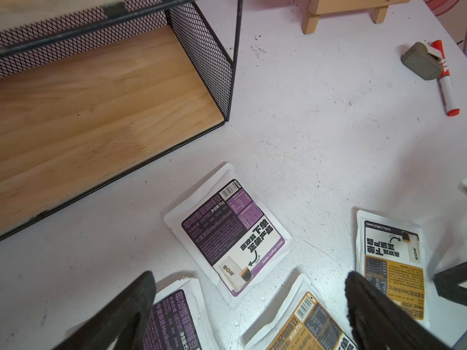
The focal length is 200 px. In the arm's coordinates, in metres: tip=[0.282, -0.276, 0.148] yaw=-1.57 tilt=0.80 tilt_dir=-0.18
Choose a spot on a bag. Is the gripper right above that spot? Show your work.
Bag: pixel (229, 231)
Spot straight below the gripper: (227, 259)
Offset right in the picture ≈ 0.001 m
Offset up in the picture ≈ 0.028 m
Picture right, in the arm's axes = (cos(yaw), sin(yaw)) = (cos(-1.57), sin(-1.57)) = (0.001, -1.000)
Picture up, in the arm's axes = (-sin(yaw), cos(yaw)) = (1.000, 0.001)
Move = offset right × picture right + offset up × picture up = 0.001 × (0.001, -1.000) + 0.028 × (1.000, 0.001) = (0.028, -0.001) m
Goal = tip + move = (0.282, -0.276) + (0.028, -0.001) = (0.310, -0.277) m
Distance to move = √(0.028² + (-0.001)²) = 0.028 m
Lined up (within 0.02 m)? 0.028 ≥ 0.02, so no
